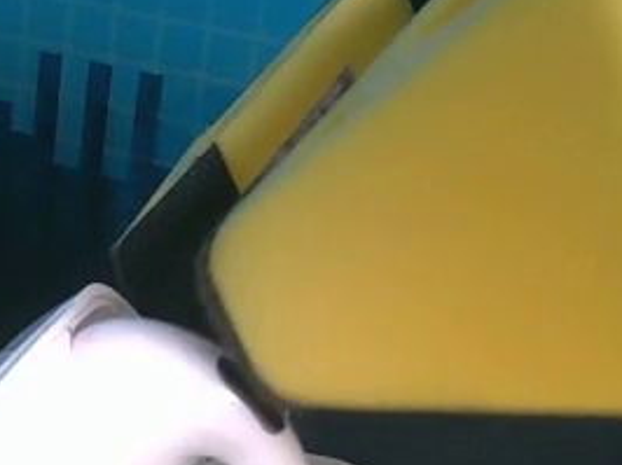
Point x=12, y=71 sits 73 cm from the camera.
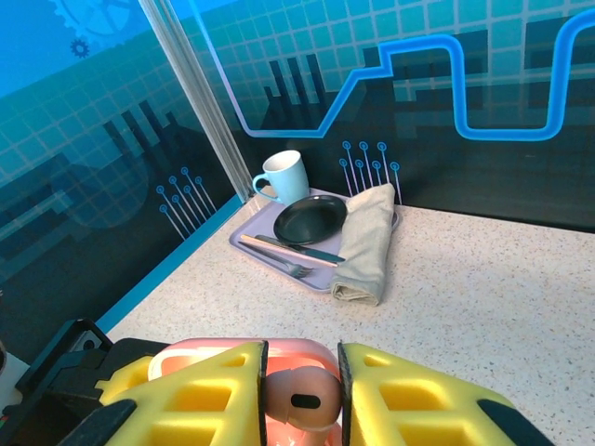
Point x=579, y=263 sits 48 cm from the camera.
